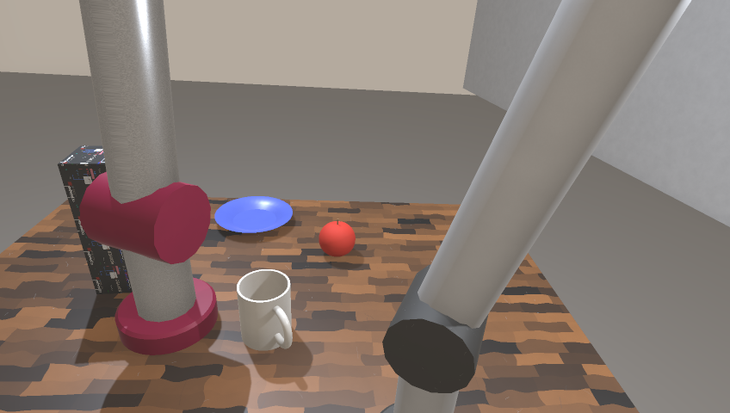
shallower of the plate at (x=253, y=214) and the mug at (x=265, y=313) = The mug.
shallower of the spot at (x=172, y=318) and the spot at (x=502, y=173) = The spot at (x=502, y=173).
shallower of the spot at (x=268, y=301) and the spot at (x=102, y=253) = The spot at (x=268, y=301).
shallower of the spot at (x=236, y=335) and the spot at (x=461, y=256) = The spot at (x=461, y=256).
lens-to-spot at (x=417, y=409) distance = 36.4 cm.
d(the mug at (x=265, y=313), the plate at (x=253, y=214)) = 36.9 cm.
